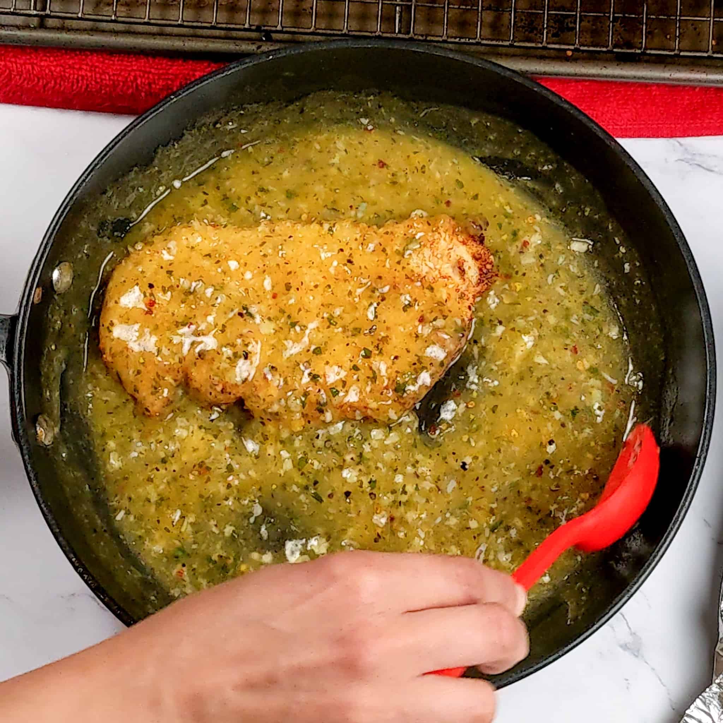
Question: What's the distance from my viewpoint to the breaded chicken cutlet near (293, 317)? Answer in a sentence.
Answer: The breaded chicken cutlet near (293, 317) sits 57.3 cm from the camera.

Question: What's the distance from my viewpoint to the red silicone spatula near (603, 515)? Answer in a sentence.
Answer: The red silicone spatula near (603, 515) sits 54.0 cm from the camera.

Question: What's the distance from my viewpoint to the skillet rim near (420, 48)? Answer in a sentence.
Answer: The skillet rim near (420, 48) sits 55.2 cm from the camera.

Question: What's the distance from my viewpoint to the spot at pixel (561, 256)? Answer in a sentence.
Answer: The spot at pixel (561, 256) sits 60.3 cm from the camera.

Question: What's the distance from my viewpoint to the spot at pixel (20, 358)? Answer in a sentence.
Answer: The spot at pixel (20, 358) sits 53.1 cm from the camera.

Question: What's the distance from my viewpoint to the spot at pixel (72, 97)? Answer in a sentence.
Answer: The spot at pixel (72, 97) sits 61.2 cm from the camera.

